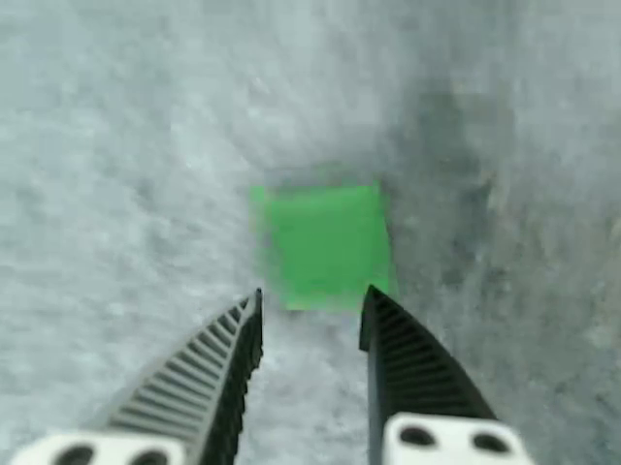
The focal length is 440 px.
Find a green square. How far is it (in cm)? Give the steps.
Location: (328, 251)
Edge pixels: (267, 255), (388, 236)
Size in pixels = √((388 - 267)² + (255 - 236)²) = 122 px
Actual size ≈ 4.0 cm
Depth = focal length × actual size / size in pixels = 440 × 4.0 / 122 = 14.4 cm
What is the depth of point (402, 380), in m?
0.090
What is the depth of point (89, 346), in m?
0.157
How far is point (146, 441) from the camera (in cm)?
7.1
